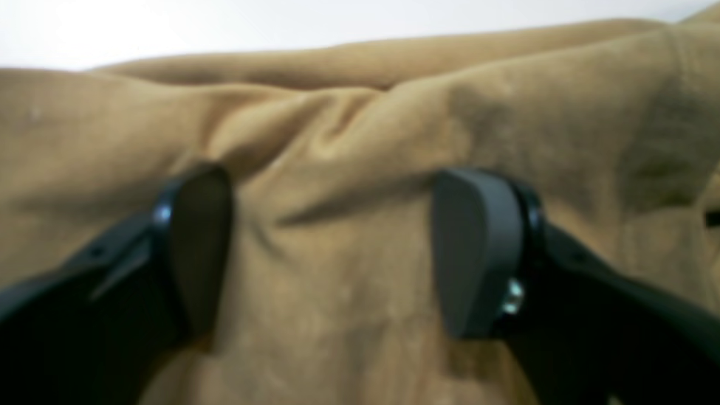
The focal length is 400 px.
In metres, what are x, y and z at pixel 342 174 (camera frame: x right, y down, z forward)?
(-0.005, -0.007, 0.102)

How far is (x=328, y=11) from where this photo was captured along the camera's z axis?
0.456 feet

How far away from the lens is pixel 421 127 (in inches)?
4.11

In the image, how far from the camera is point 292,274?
0.102m

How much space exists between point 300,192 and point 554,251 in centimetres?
5.9

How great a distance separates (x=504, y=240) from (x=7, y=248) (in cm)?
11.6

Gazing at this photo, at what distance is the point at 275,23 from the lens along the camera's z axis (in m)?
0.136

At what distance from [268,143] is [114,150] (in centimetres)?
3.8

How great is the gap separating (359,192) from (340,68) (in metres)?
0.037

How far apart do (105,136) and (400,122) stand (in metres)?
0.075

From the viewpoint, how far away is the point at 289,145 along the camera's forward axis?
0.350 feet

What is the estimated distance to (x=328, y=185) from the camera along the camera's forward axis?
102 millimetres

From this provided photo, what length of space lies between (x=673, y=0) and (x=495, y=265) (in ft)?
0.533

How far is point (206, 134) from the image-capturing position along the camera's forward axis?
0.103 meters

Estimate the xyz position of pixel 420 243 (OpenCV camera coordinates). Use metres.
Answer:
(0.016, 0.011, 0.105)

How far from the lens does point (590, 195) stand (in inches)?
4.36

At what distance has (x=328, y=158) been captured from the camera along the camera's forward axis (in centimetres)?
10.3

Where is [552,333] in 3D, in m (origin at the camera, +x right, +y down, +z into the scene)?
(0.036, 0.025, 0.076)
